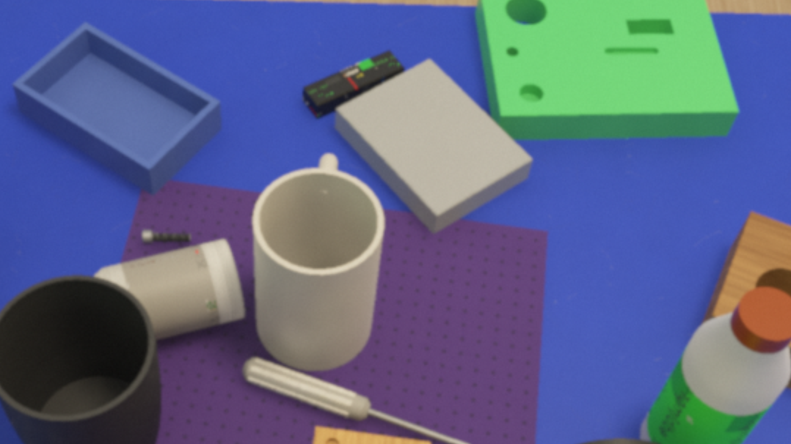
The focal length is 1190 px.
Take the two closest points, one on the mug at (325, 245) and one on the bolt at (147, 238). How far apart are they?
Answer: approx. 2.4 in
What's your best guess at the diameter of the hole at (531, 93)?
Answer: approx. 0.6 in
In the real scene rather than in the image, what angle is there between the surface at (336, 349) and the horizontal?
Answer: approx. 90°
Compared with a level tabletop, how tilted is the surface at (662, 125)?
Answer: approx. 90°
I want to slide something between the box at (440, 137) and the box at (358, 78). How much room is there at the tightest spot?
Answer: approx. 0.3 in
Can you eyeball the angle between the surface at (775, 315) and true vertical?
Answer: approx. 90°
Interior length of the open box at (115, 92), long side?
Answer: approx. 4.3 in
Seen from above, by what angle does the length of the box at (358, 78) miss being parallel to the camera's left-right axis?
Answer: approx. 33°
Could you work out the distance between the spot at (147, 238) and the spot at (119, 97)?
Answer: approx. 4.8 in
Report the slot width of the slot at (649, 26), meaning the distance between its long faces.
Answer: approx. 0.6 in
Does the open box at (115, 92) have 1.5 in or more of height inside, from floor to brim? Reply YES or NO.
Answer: NO
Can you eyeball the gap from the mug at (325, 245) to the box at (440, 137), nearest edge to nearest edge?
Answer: approx. 2.2 in
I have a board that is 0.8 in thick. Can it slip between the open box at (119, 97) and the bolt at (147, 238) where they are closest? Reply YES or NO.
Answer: YES
